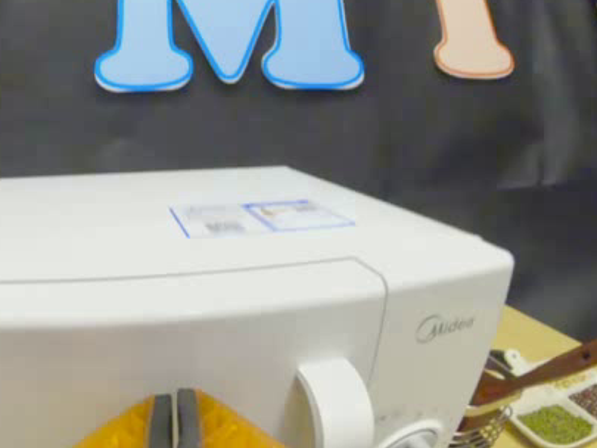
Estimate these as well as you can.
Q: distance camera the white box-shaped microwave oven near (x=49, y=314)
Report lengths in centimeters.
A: The depth is 12.7 cm.
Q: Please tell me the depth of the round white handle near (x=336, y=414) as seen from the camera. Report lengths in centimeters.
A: Approximately 15.2 cm.
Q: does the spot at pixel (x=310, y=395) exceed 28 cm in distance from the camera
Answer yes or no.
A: No
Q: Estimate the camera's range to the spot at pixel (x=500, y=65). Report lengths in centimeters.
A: The camera is 72.3 cm from the spot at pixel (x=500, y=65).
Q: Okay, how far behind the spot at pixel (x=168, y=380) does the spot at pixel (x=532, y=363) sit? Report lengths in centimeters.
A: 39.3 cm more distance.
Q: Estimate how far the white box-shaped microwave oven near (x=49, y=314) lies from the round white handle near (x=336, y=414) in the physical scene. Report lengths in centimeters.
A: Around 10.3 cm.
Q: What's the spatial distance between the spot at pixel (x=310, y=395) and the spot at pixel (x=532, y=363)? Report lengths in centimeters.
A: Roughly 50.9 cm in a straight line.
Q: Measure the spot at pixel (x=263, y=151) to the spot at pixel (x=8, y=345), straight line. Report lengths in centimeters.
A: 48.6 cm
